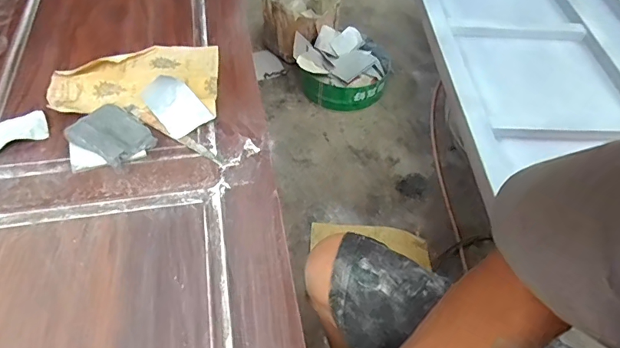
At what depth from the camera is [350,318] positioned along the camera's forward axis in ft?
1.606

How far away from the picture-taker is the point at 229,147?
2.146 ft

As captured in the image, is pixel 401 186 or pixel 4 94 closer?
pixel 4 94

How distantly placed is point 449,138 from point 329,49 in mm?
447

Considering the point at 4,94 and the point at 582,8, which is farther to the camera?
the point at 582,8

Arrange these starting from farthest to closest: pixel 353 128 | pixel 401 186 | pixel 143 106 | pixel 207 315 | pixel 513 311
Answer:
pixel 353 128
pixel 401 186
pixel 143 106
pixel 207 315
pixel 513 311

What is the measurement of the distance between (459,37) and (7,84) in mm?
998

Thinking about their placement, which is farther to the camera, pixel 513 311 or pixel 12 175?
pixel 12 175

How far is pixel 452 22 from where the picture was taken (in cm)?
117.4

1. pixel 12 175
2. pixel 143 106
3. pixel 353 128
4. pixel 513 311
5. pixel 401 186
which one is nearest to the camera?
pixel 513 311

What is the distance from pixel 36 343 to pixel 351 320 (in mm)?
340

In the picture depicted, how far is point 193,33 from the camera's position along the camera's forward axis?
2.682 feet

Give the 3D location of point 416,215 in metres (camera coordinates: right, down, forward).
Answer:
(0.259, 0.100, 1.074)

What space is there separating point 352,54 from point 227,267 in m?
0.967

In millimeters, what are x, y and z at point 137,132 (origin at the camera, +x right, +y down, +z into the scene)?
(-247, -59, 634)

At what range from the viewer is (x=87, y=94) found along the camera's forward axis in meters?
0.700

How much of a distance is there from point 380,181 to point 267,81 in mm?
479

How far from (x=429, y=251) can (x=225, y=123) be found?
0.585 meters

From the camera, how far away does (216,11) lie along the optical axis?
870 mm

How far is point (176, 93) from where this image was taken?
2.279 feet

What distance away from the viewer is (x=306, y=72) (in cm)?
125.2

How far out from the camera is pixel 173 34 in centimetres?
81.1

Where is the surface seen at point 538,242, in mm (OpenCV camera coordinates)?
(147, 44, 284)
